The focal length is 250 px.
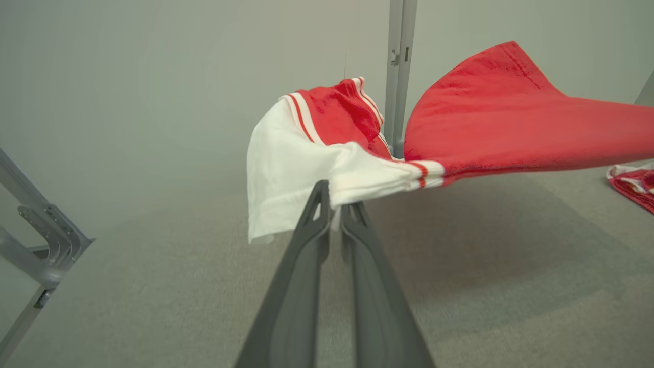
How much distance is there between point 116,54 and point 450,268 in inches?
26.86

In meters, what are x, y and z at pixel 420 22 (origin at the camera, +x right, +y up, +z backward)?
(0.214, 0.349, -0.560)

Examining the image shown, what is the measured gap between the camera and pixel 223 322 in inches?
9.22

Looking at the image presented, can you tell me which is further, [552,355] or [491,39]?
[491,39]

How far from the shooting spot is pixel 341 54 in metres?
0.558

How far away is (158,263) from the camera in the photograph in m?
0.299

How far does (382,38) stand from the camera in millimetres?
554

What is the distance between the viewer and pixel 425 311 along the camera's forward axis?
227mm

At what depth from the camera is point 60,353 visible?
0.732 ft

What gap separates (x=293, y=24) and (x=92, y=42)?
1.286 ft

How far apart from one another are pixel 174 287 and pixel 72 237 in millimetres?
706

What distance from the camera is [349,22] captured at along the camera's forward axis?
52.5cm

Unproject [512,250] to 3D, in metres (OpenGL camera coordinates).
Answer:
(0.206, -0.082, -0.270)

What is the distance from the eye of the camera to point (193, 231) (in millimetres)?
339

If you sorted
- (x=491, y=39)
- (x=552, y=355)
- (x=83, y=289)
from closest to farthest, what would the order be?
(x=552, y=355) → (x=83, y=289) → (x=491, y=39)

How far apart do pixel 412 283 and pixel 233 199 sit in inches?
11.12

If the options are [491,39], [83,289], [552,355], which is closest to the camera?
[552,355]

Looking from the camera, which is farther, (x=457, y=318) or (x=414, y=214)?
(x=414, y=214)

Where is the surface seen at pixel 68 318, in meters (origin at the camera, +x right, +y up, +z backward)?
(-0.280, -0.156, -0.252)

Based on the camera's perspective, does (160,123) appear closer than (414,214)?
No

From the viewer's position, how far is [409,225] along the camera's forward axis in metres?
0.310

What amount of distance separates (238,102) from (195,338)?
48.4 centimetres

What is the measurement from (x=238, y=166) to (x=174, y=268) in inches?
16.10
